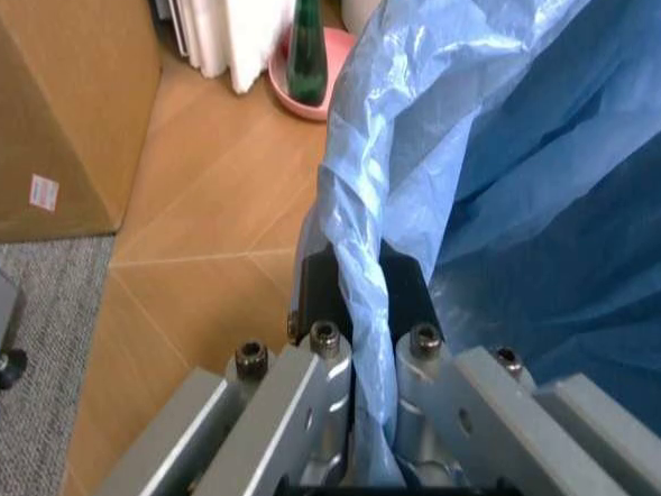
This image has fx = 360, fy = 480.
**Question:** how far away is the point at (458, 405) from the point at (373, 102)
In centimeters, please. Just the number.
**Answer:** 5.9

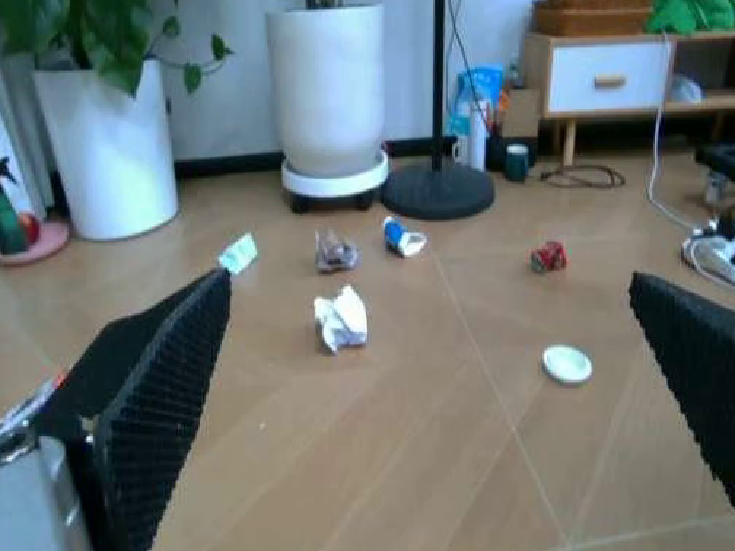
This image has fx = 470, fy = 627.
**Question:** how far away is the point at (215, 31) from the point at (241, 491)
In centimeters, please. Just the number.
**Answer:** 156.1

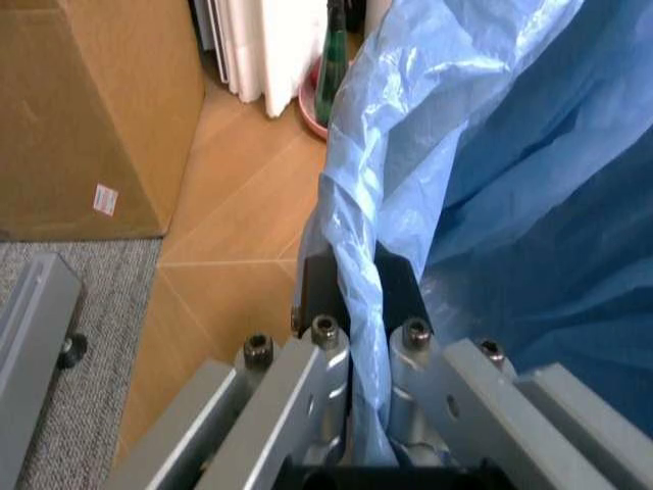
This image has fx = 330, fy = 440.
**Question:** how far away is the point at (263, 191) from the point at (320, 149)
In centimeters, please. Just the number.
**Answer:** 14.0

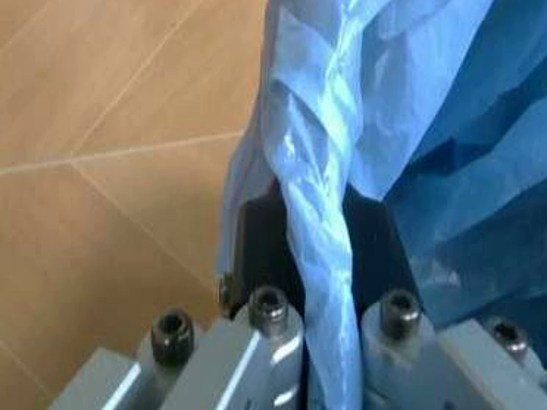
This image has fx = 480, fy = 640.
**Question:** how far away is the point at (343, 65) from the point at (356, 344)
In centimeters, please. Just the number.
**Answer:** 4.3

